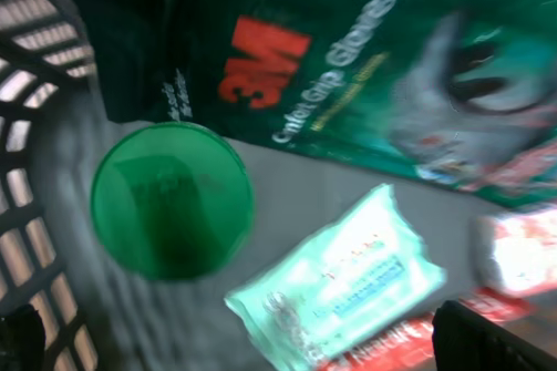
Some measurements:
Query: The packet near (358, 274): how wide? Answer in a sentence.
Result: From the image, the width of the packet near (358, 274) is estimated at 7.5cm.
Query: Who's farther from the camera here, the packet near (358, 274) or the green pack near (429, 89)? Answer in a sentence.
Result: Checking the packet near (358, 274) against the green pack near (429, 89), the farther from the camera turns out to be the packet.
